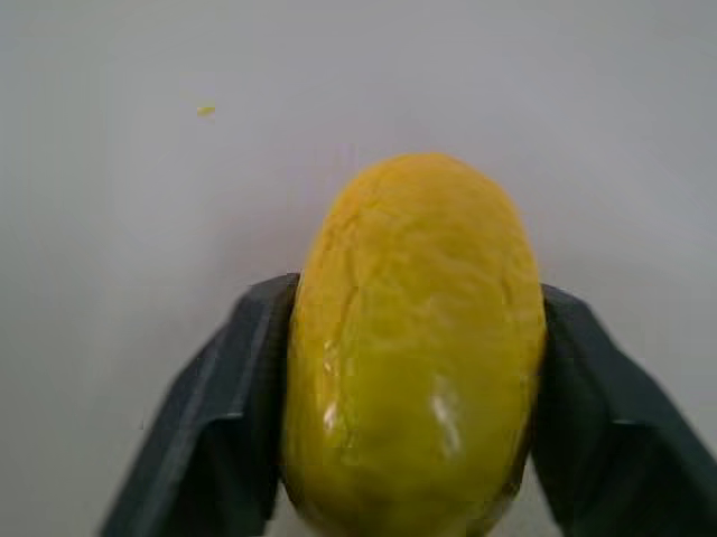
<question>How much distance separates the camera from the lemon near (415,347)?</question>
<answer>I'd say 0.06 m.</answer>
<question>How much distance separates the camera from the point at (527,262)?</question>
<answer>I'd say 0.07 m.</answer>
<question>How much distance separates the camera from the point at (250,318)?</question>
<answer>I'd say 0.07 m.</answer>
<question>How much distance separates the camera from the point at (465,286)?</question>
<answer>I'd say 0.06 m.</answer>
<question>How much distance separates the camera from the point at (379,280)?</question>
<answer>I'd say 0.06 m.</answer>
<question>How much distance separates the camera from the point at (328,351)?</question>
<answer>I'd say 0.06 m.</answer>
